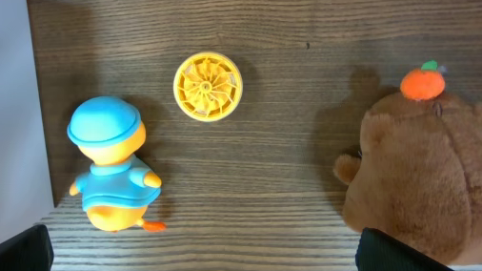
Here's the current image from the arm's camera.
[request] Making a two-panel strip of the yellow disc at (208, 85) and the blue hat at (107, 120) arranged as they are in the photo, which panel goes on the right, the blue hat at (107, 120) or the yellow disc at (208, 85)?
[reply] the yellow disc
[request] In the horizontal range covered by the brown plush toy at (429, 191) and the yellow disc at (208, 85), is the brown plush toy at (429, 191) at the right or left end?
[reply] right
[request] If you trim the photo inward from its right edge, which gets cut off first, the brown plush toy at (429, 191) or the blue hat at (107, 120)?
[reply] the brown plush toy
